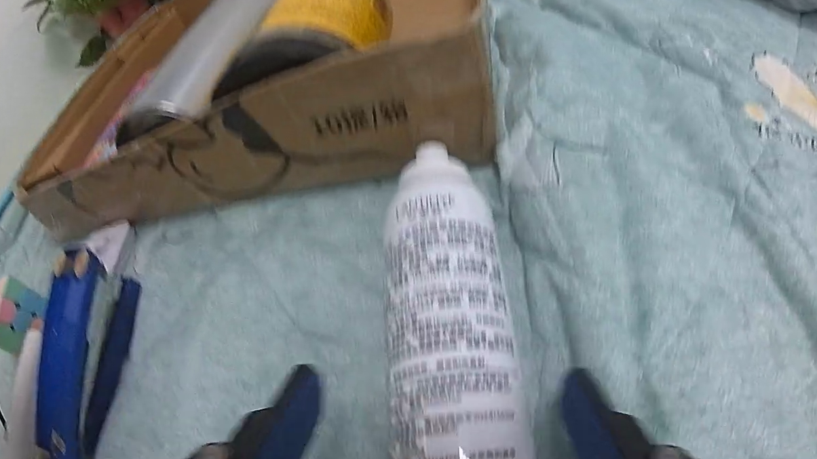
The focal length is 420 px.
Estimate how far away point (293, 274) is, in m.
0.19
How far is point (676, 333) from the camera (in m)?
0.13
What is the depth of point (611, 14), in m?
0.25
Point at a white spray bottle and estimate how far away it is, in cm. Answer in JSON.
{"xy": [457, 380], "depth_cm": 10.9}
